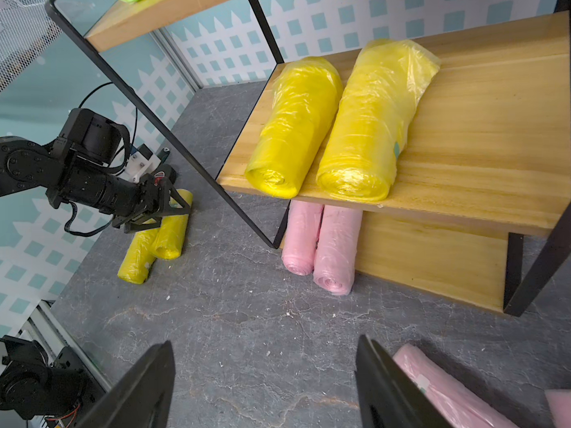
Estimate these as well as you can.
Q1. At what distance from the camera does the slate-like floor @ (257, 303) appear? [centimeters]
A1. Approximately 41.8 cm.

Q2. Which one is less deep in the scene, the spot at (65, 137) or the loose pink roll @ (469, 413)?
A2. The loose pink roll @ (469, 413), it seems.

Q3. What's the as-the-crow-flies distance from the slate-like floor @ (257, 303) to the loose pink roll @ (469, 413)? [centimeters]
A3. Just about 26.3 cm.

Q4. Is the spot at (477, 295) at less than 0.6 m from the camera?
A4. yes

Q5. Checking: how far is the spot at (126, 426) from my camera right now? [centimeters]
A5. Maybe 6.1 cm.

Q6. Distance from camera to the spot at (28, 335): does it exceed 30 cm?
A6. yes

